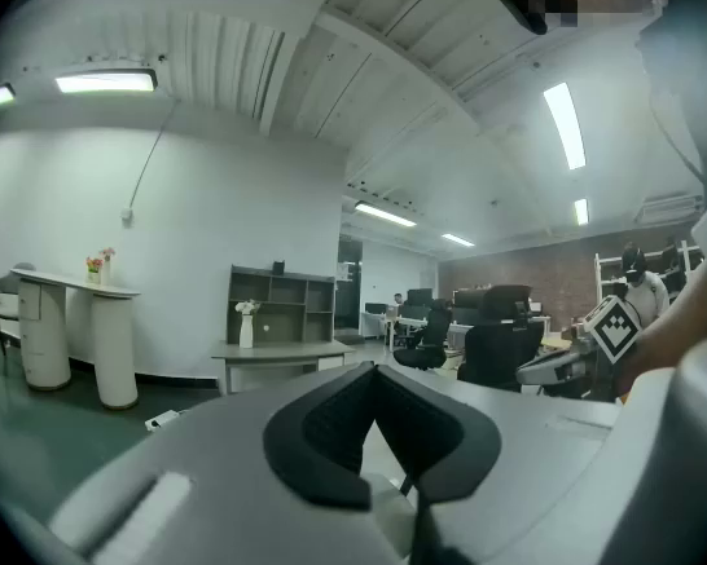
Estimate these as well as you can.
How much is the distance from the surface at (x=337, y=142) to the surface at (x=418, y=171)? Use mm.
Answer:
1276 millimeters
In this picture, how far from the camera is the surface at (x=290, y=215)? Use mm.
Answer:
1821 millimeters
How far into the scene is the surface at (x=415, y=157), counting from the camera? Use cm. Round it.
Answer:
227 centimeters
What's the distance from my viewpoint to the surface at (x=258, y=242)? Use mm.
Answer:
1666 millimeters
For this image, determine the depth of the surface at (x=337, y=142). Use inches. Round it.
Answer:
83 inches
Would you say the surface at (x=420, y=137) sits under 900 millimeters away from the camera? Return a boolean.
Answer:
false
